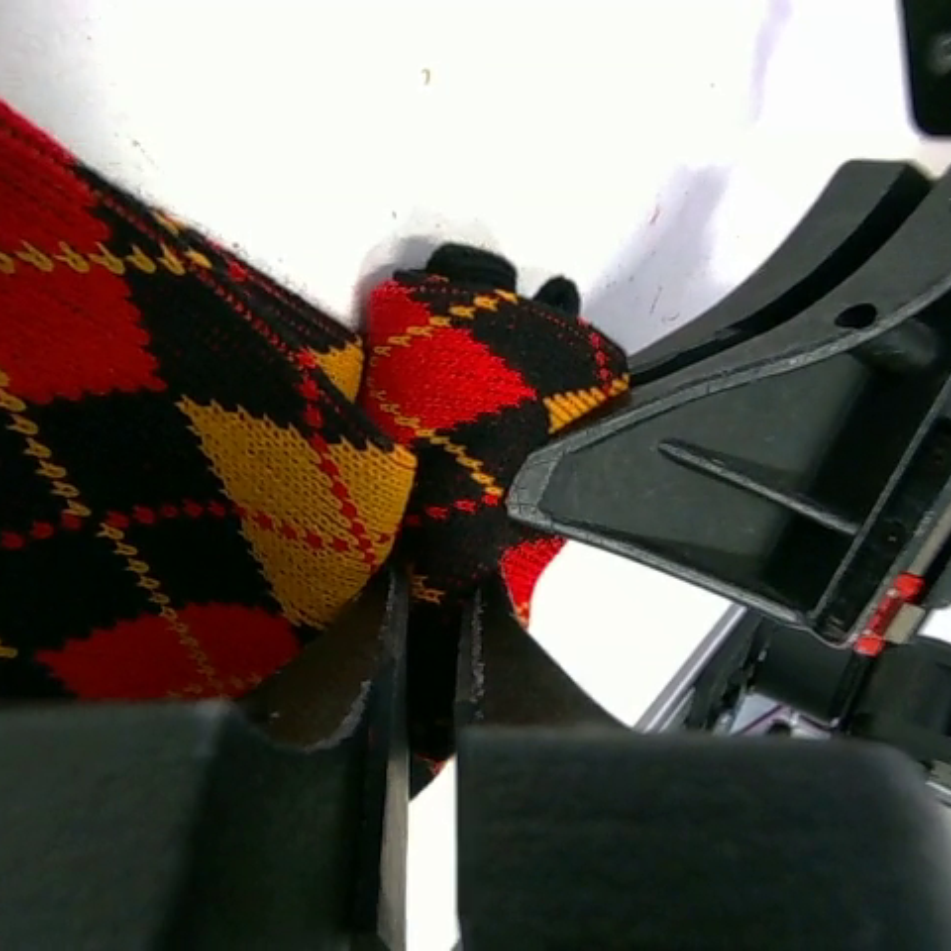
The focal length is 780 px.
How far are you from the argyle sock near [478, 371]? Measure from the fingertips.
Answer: about 4 cm
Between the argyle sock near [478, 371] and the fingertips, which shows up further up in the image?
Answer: the argyle sock near [478, 371]
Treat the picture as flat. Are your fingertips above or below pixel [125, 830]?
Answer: above
